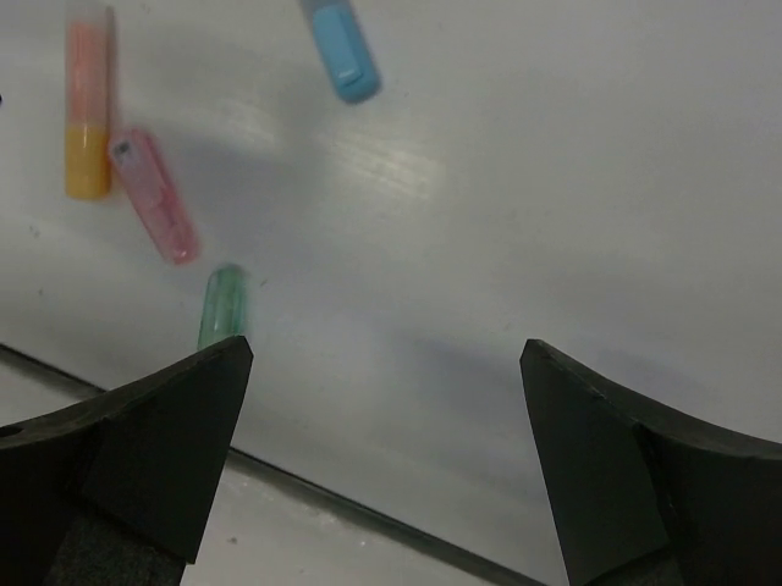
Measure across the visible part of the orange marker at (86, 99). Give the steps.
Actual span: about 2.3 cm
Opposite edges: (66, 99), (106, 99)
Span in the image = 106 - 66 = 40 px
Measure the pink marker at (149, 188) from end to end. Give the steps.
Actual span: about 8.4 cm
Opposite edges: (123, 131), (184, 263)
Span in the image = sqrt((184 - 123)^2 + (263 - 131)^2) = 145 px
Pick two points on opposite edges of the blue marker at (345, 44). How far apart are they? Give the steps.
Actual span: about 2.5 cm
Opposite edges: (320, 55), (363, 37)
Span in the image = sqrt((363 - 320)^2 + (55 - 37)^2) = 47 px
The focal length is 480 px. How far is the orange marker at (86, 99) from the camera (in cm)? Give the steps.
Distance = focal length * actual span / span in the image = 480 * 2.3 / 40 = 27.6 cm
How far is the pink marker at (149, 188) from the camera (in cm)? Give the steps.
Distance = focal length * actual span / span in the image = 480 * 8.4 / 145 = 27.8 cm
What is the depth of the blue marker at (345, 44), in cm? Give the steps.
Distance = focal length * actual span / span in the image = 480 * 2.5 / 47 = 25.5 cm
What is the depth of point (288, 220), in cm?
28.0
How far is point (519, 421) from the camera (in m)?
0.270
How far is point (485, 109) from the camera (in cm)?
25.5
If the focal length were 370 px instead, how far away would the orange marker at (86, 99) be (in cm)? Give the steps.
Distance = focal length * actual span / span in the image = 370 * 2.3 / 40 = 21.3 cm
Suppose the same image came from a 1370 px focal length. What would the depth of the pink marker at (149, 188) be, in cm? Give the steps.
Distance = focal length * actual span / span in the image = 1370 * 8.4 / 145 = 79.4 cm
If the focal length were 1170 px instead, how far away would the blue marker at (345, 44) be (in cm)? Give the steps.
Distance = focal length * actual span / span in the image = 1170 * 2.5 / 47 = 62.2 cm
